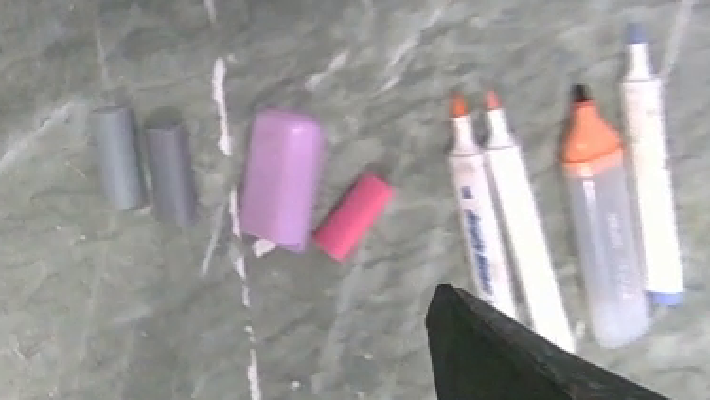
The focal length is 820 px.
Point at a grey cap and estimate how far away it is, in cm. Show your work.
Position in the image: (110, 120)
Edge pixels: (110, 107), (125, 210)
Size in the image = √((125 - 110)² + (210 - 107)²) = 104 px
Actual size ≈ 3.3 cm
Depth = focal length · actual size / size in the image = 820 · 3.3 / 104 = 26.0 cm
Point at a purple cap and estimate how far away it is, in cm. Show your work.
Position in the image: (288, 141)
Edge pixels: (271, 242), (293, 113)
Size in the image = √((293 - 271)² + (242 - 113)²) = 131 px
Actual size ≈ 4.0 cm
Depth = focal length · actual size / size in the image = 820 · 4.0 / 131 = 25.0 cm
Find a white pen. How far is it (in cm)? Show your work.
Position in the image: (640, 84)
Edge pixels: (634, 23), (665, 304)
Size in the image = √((665 - 634)² + (304 - 23)²) = 283 px
Actual size ≈ 11.1 cm
Depth = focal length · actual size / size in the image = 820 · 11.1 / 283 = 32.2 cm
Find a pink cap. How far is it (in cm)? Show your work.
Position in the image: (351, 220)
Edge pixels: (325, 252), (381, 178)
Size in the image = √((381 - 325)² + (252 - 178)²) = 93 px
Actual size ≈ 3.1 cm
Depth = focal length · actual size / size in the image = 820 · 3.1 / 93 = 27.3 cm
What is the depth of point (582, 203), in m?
0.299
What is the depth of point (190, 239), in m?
0.268
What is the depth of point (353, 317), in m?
0.292
